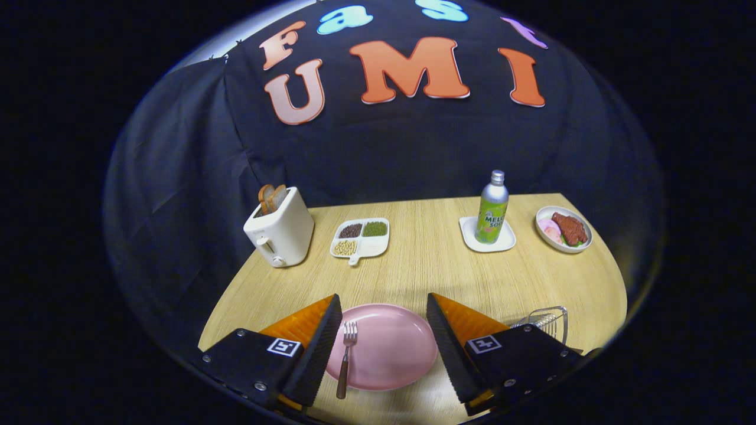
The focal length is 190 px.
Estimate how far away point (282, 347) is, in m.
0.061
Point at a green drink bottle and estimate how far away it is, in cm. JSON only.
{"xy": [492, 209], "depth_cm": 35.0}
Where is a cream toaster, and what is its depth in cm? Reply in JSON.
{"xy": [280, 233], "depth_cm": 42.1}
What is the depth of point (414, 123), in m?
0.549
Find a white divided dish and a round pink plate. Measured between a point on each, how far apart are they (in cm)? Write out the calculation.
White divided dish: pixel (360, 237), depth ≈ 52.3 cm
Round pink plate: pixel (393, 348), depth ≈ 25.5 cm
Difference in the image plane ≈ 20.7 cm
Depth difference = 52.3 - 25.5 = 26.8 cm
Total distance = √(difference in the image plane² + depth difference²) = √(20.7² + 26.8²) = 33.9 cm
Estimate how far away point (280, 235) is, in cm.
42.0
